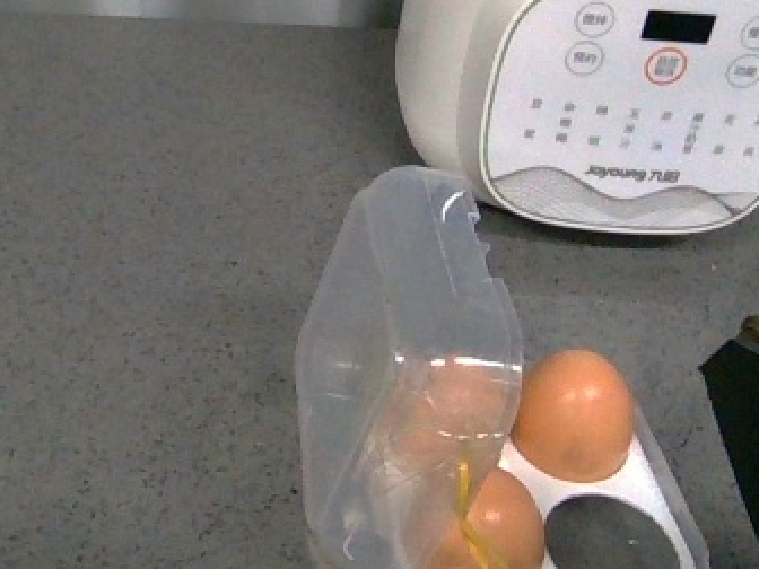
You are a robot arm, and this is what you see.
- end effector to the egg at (x=572, y=430) axial: 14 cm
- Fingers up or down in cam image for the egg at (x=572, y=430): down
- left or right the egg at (x=572, y=430): right
